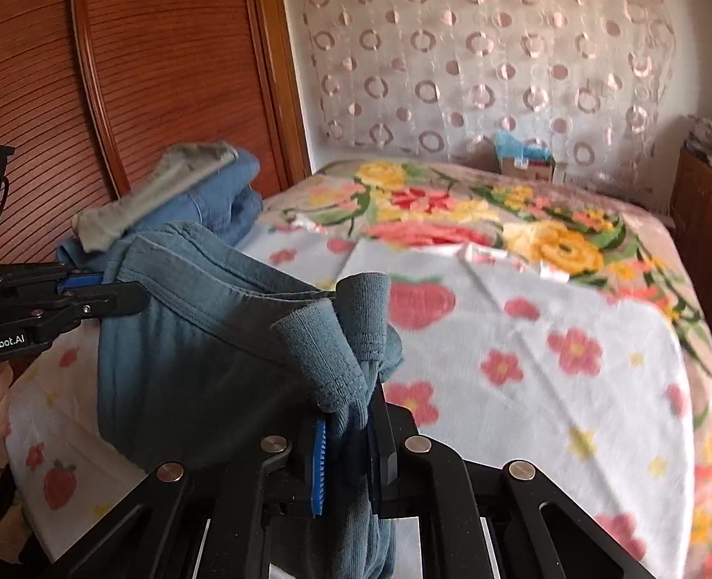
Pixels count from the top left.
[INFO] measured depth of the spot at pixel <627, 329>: 24.5 centimetres
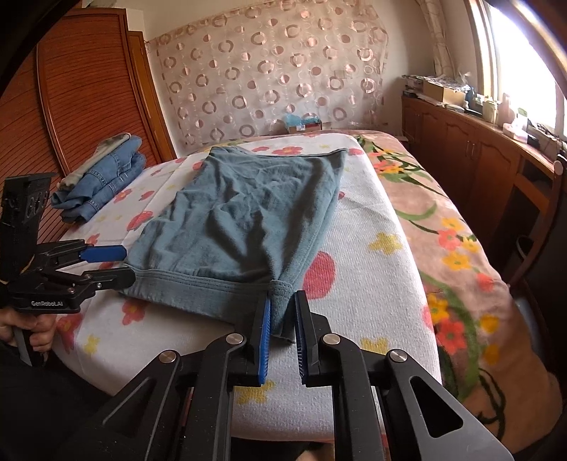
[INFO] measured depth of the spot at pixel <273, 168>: 31.0 centimetres
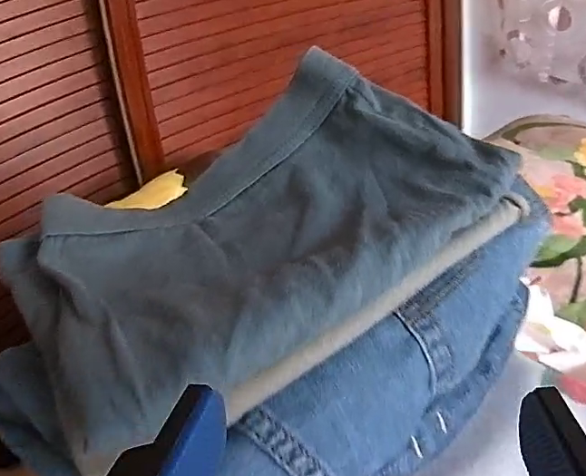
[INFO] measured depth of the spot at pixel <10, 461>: 38.2 centimetres
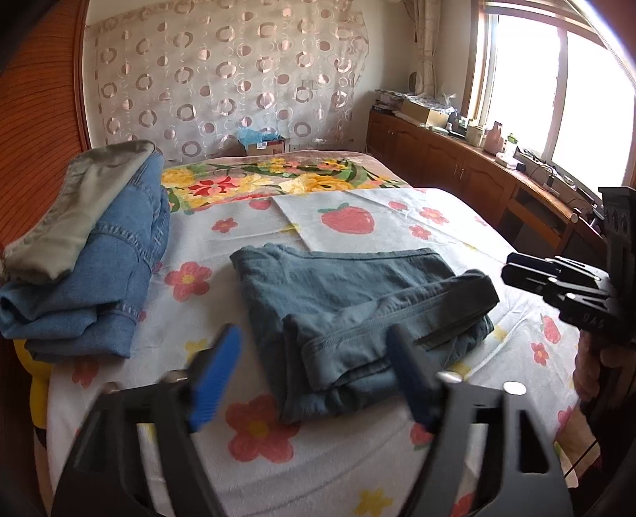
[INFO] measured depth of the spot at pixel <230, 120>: 169.1 centimetres
